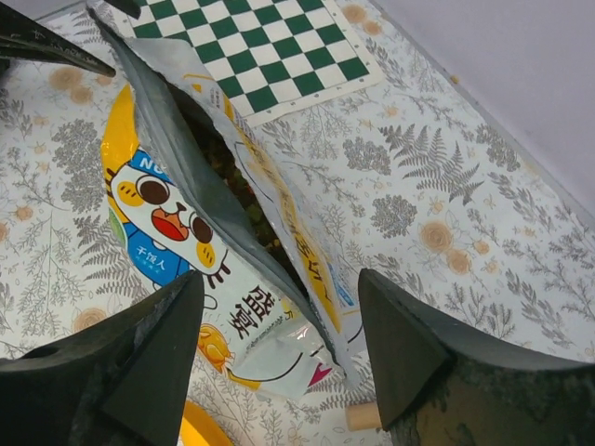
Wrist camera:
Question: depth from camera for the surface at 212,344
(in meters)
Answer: About 0.332 meters.

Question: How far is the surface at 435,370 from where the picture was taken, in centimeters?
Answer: About 7.4 centimeters.

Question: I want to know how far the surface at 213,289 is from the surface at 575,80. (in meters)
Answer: About 0.478 meters.

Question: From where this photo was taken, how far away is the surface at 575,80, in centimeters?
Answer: About 48.1 centimeters.

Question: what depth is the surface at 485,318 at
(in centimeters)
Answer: About 48.0 centimeters.

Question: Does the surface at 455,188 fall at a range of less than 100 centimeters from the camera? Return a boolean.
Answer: True

